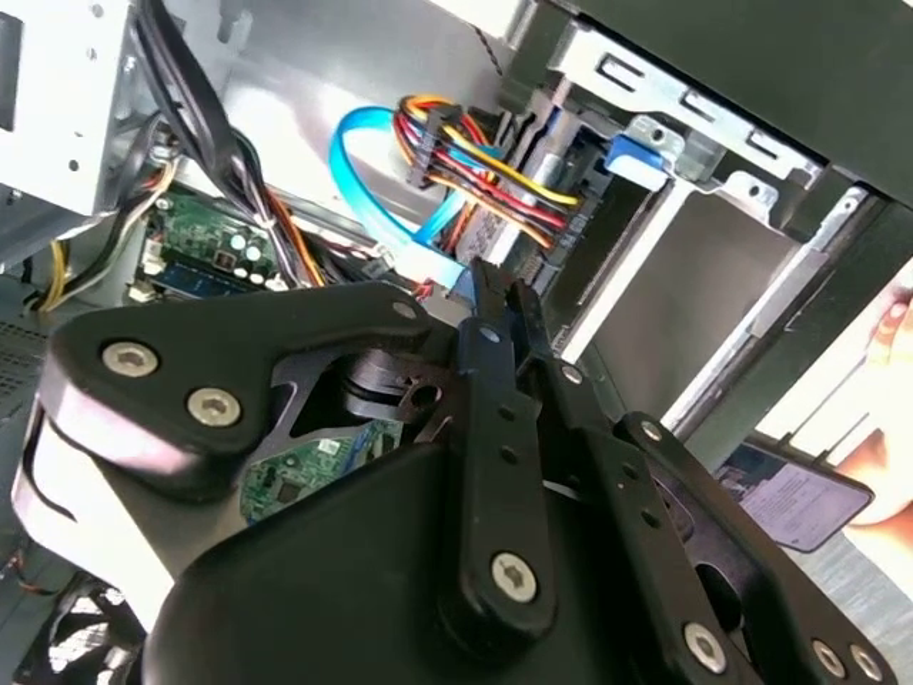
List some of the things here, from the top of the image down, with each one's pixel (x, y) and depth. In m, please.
black cable bundle: [179, 84]; 0.177 m
multicolored wire bundle: [460, 163]; 0.166 m
green circuit board: [184, 224]; 0.313 m
green circuit board: [273, 484]; 0.411 m

